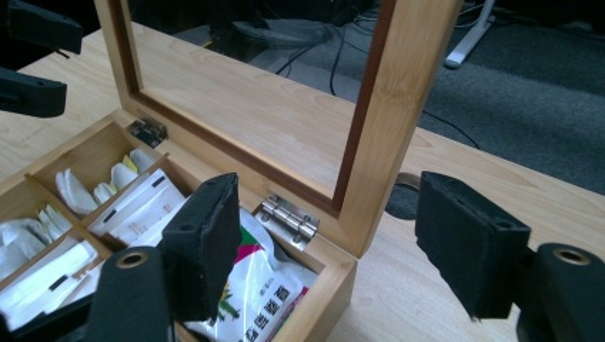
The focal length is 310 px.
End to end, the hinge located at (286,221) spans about 4 cm.
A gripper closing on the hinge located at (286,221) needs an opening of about 2 cm.
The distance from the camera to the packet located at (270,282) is 17 cm.
